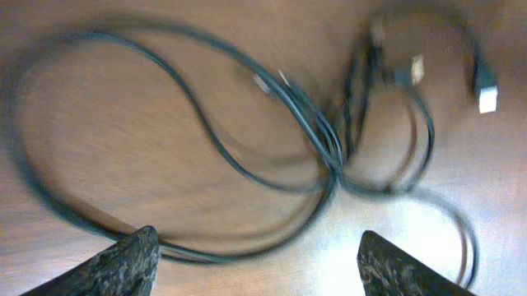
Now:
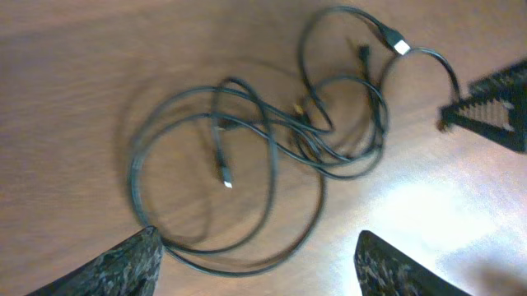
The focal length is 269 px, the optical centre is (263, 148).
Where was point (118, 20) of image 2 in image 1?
out of view
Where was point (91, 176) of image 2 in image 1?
[86, 127]
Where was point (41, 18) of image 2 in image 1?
out of view
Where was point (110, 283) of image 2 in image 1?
on the gripper
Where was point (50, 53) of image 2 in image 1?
out of view
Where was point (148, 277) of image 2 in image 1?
on the gripper
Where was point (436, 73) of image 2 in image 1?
out of view
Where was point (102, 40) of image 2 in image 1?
out of view
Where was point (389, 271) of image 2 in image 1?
on the gripper
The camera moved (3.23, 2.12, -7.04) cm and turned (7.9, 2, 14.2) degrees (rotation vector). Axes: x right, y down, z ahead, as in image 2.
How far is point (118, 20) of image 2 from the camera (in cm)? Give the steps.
Same point in image 1: out of view, so can't triangulate
Depth ≈ 31.6 cm
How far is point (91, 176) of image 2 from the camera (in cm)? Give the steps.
Same point in image 1: (86, 127)
Lens distortion: small
Corrected for the turn = (86, 127) rotated by (-7.9, -2, -14.2) degrees = (75, 211)
Shift in y = 211 − 176 = 35 px
Pixels from centre = 211 − 148 = 63 px
Depth = (focal length × move down − pixels from centre × move ahead) / shift = (269 × 2.12 − 63 × (-7.04)) / 35 = (570.28 − (-443.52)) / 35 = 1013.8 / 35 = 29.0 cm
